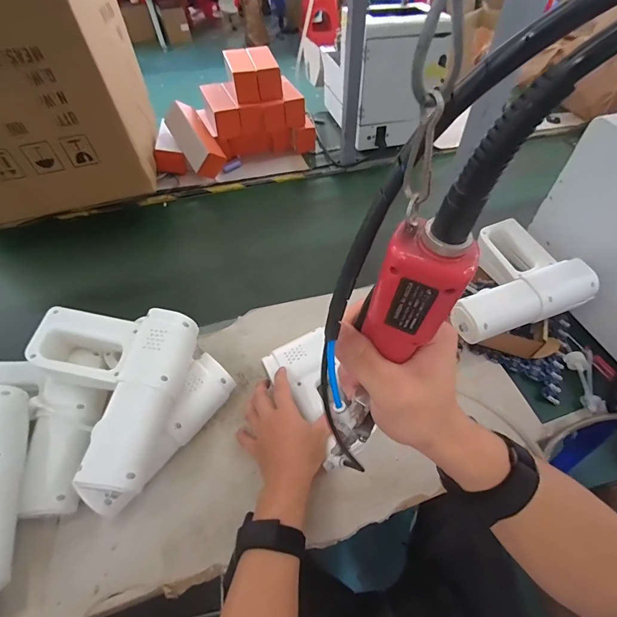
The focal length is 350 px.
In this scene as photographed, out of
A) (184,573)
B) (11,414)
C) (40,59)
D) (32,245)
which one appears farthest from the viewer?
(32,245)

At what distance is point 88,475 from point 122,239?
2.052 ft

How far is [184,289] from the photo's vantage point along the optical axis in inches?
31.17

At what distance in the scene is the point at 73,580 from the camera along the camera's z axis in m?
0.397

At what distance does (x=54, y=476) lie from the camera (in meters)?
0.414

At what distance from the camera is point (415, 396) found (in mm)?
198

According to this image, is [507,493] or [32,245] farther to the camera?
[32,245]

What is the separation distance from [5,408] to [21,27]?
562mm

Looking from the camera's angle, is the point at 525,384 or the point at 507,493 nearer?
the point at 507,493

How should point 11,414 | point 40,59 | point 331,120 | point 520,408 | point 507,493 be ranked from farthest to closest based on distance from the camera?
1. point 331,120
2. point 40,59
3. point 520,408
4. point 11,414
5. point 507,493

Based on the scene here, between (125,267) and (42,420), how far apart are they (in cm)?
45.1

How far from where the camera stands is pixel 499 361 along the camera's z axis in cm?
54.0

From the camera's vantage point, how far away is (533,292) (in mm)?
477

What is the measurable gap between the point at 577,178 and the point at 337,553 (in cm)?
104.0

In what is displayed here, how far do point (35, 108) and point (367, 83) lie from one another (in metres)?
0.640

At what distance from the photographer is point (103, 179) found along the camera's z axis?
737 millimetres

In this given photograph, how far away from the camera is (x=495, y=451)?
0.787 ft

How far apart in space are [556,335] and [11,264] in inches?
43.38

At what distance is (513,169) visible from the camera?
3.425 feet

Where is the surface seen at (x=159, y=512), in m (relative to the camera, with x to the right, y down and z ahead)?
(-0.179, 0.249, 0.427)

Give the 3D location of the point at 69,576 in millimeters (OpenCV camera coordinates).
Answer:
(-268, 303, 399)

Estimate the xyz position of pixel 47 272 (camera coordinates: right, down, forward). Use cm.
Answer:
(-58.1, -7.8, 82.1)

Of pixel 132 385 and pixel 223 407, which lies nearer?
pixel 132 385
